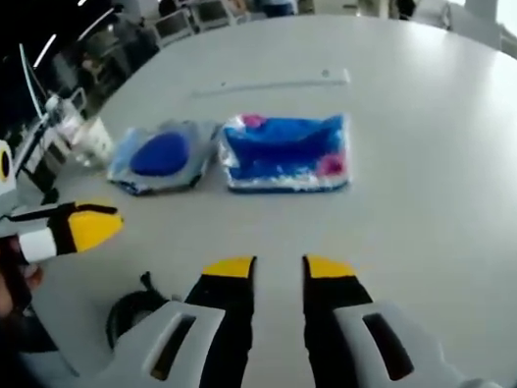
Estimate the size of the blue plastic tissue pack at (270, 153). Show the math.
Real size: about 14.0 cm
Edge pixels: (219, 154), (347, 152)
Size in pixels = sqrt((347 - 219)^2 + (154 - 152)^2) = 128 px
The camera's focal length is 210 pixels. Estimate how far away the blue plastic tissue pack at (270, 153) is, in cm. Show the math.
Depth = focal length * real size / size in pixels = 210 * 14.0 / 128 = 23.0 cm
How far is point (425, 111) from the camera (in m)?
0.255
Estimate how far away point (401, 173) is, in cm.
20.2
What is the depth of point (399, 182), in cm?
19.6
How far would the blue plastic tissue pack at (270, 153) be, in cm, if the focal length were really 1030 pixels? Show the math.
Depth = focal length * real size / size in pixels = 1030 * 14.0 / 128 = 112.7 cm
